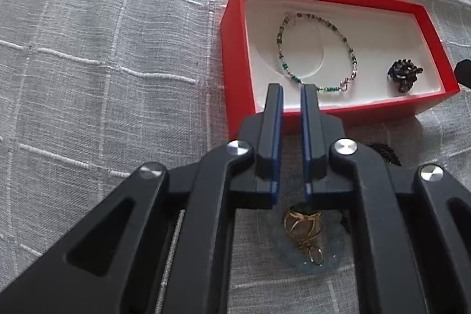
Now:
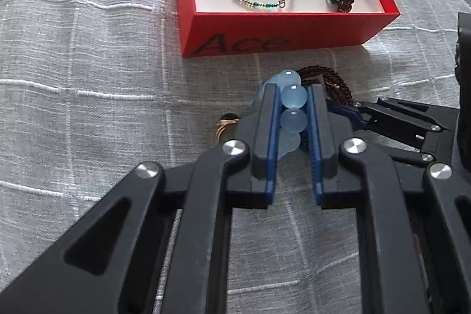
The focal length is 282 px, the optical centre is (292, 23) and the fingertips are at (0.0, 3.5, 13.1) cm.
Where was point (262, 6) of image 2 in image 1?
[322, 90]
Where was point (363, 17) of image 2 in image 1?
[426, 100]
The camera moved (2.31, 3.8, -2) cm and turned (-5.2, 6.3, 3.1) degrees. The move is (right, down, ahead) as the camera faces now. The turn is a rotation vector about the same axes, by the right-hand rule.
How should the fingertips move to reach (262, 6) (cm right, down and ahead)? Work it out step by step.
Match in image 1: (322, 90)
Lens distortion: small
Without the rotation = (322, 90) rotated by (5.2, -6.3, -3.1) degrees = (293, 62)
Parallax in y = 62 − 6 = 56 px
Pixels from centre = 62 − 23 = 39 px
Depth = (focal length × move down − pixels from centre × move ahead) ÷ parallax = (282 × 3.8 − 39 × (-2)) ÷ 56 = (1071.6 − (-78)) ÷ 56 = 1149.6 ÷ 56 = 20.5 cm
Right of the camera = (x − centre x) × depth ÷ focal length = (262 − 292) × 20.5 ÷ 282 = -2.2 cm
Down from the camera = (y − centre y) × depth ÷ focal length = (6 − 23) × 20.5 ÷ 282 = -1.2 cm
From the fingertips = (right, down, depth) − fingertips = (-2.2, -1.2, 20.5) − (0.0, 3.5, 13.1) = (-2.2, -4.7, 7.4) cm
Is that point where the fingertips would close? no
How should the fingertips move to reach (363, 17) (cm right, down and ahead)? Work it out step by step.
Match in image 1: (426, 100)
Lens distortion: too large to triangulate
Estimated depth ≈ 21.6 cm
Right of the camera ≈ 5.6 cm
Down from the camera ≈ -0.4 cm
From the fingertips = (right, down, depth) − fingertips = (5.6, -0.4, 21.6) − (0.0, 3.5, 13.1) = (5.6, -3.9, 8.5) cm
Is that point where the fingertips would close? no
